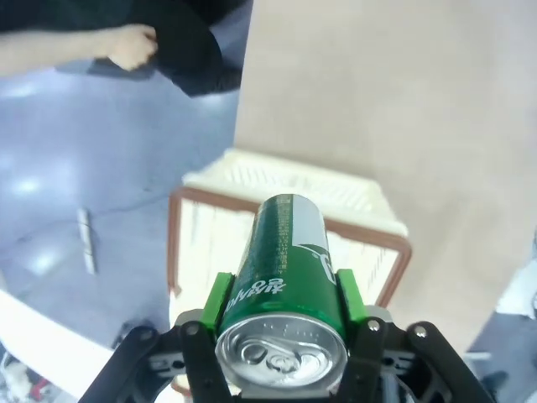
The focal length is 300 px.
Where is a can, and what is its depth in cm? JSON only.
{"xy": [282, 327], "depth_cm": 9.8}
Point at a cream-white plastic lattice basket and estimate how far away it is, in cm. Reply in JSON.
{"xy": [215, 206], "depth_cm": 29.7}
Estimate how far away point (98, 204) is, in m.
1.655
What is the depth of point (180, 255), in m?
0.341
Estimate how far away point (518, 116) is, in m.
0.366
